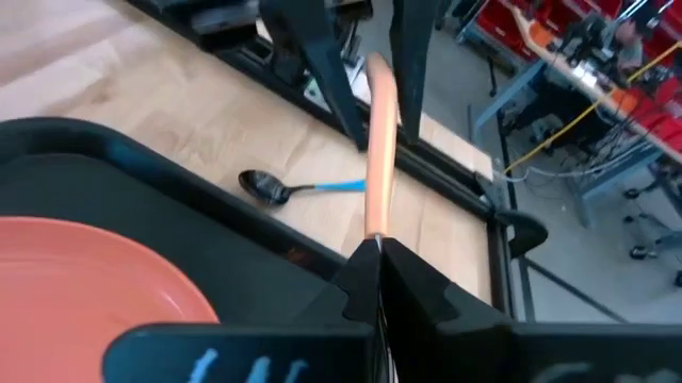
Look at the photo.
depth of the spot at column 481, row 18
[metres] 3.755 m
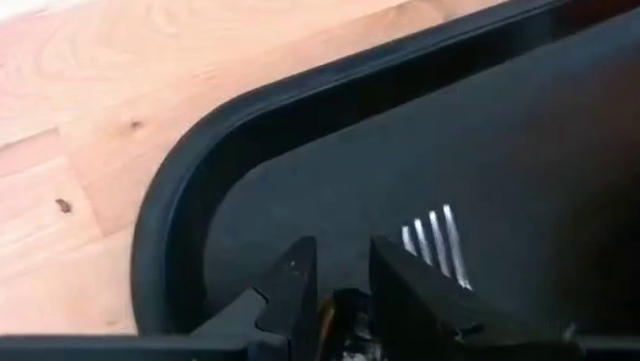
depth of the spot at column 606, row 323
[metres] 0.177 m
